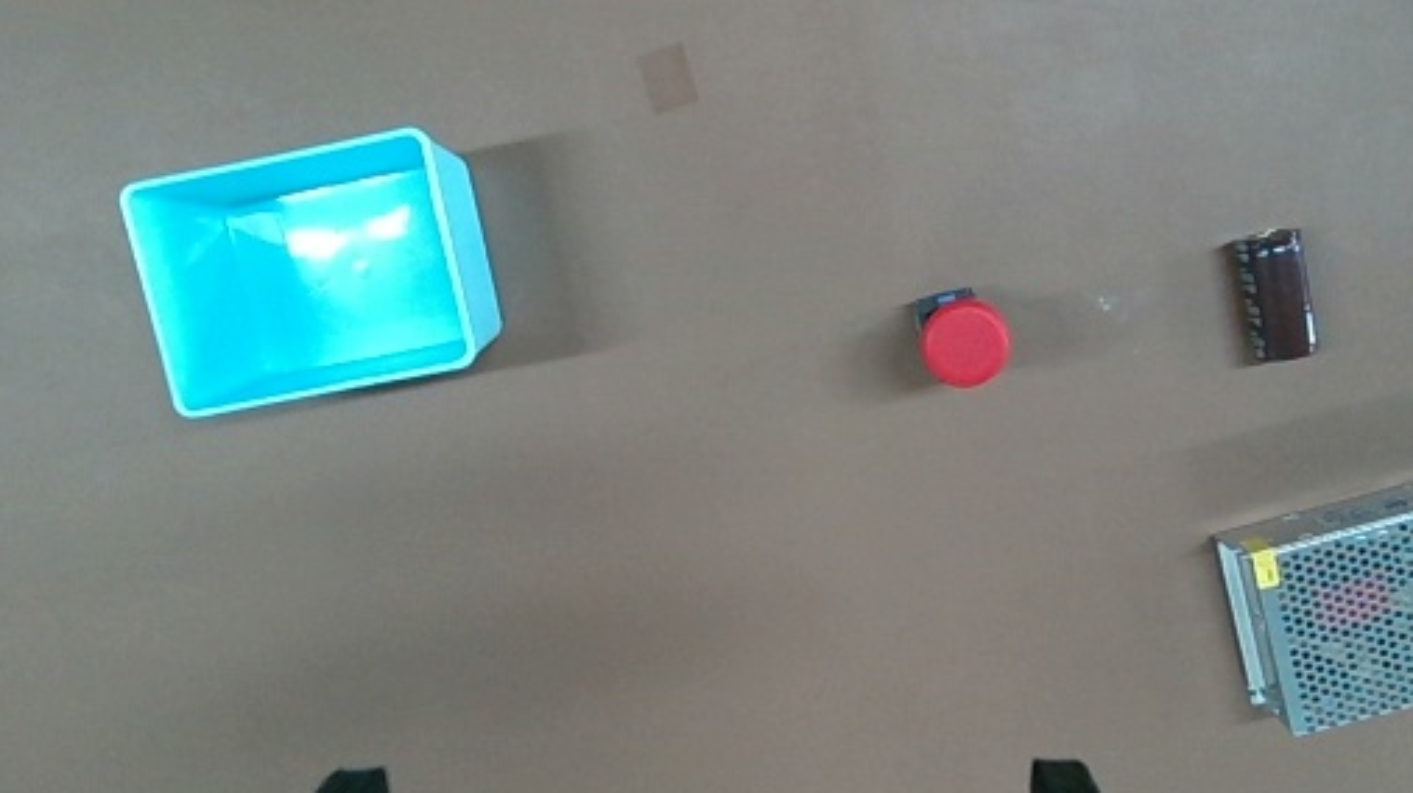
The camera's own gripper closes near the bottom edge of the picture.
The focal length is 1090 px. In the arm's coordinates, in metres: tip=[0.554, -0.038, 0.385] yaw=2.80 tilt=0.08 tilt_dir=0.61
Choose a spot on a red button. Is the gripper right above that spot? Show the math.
Red button: pixel (964, 339)
Going straight down, the gripper lands at: (800, 384)
Error right in the image ≈ 0.075 m
Error up in the image ≈ 0.031 m
Image right, in the arm's axes = (cos(yaw), sin(yaw)) = (cos(2.80), sin(2.80)) = (-0.942, 0.335)
Image up, in the arm's axes = (-sin(yaw), cos(yaw)) = (-0.335, -0.942)
Move = error right × image right + error up × image up = 0.075 × (-0.942, 0.335) + 0.031 × (-0.335, -0.942) = (-0.081, -0.004) m
Goal = tip + move = (0.554, -0.038) + (-0.081, -0.004) = (0.473, -0.042) m
Length of the move = √((-0.081)² + (-0.004)²) = 0.081 m
Lined up (within 0.02 m)? 0.081 ≥ 0.02, so no
